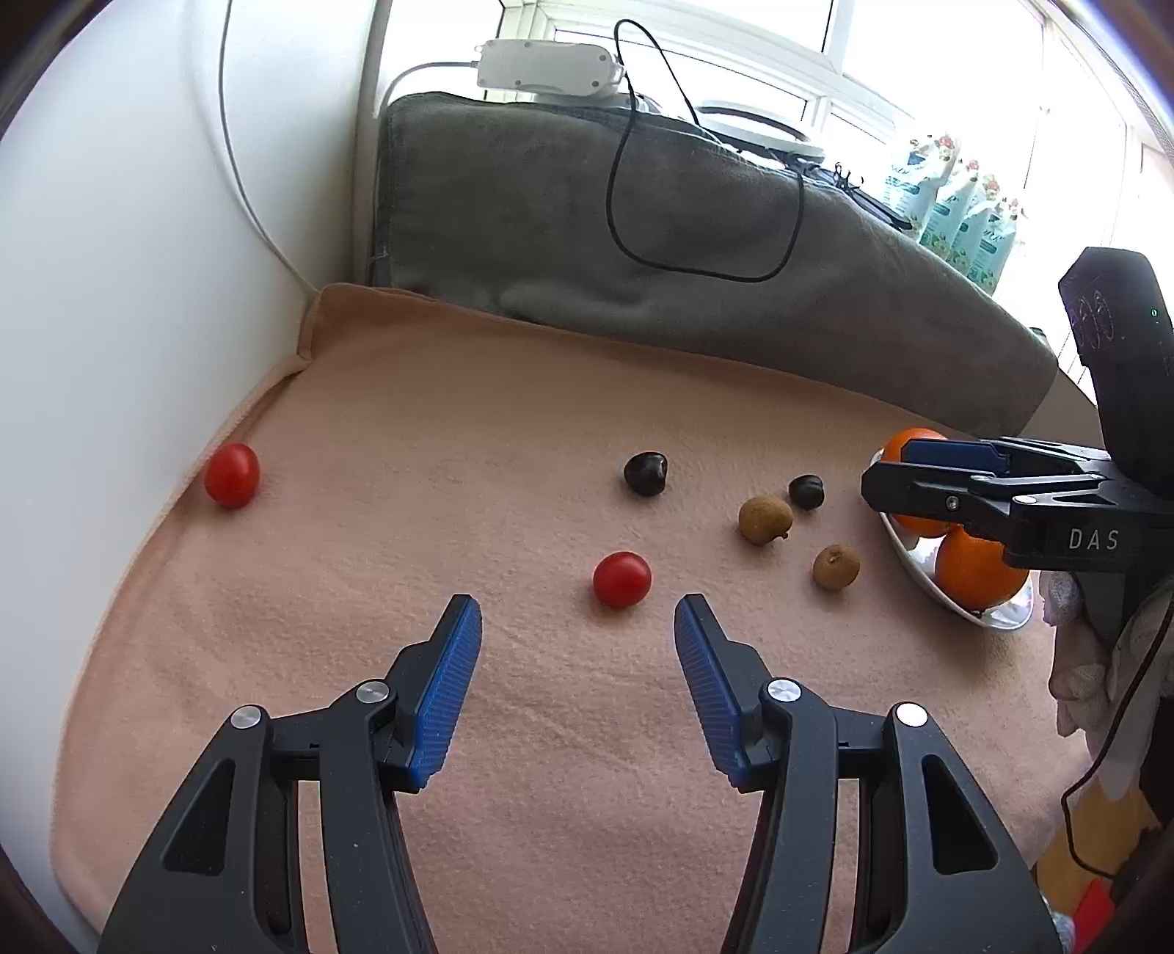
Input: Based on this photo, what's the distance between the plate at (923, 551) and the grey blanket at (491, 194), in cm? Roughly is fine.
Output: 41 cm
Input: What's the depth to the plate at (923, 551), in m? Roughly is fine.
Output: 0.25 m
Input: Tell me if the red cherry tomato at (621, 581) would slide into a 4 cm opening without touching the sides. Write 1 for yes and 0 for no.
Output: 1
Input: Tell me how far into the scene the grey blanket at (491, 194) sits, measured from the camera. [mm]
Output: 289 mm
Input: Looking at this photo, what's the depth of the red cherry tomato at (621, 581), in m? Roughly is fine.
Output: 0.18 m
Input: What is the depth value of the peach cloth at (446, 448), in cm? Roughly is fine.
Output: 24 cm
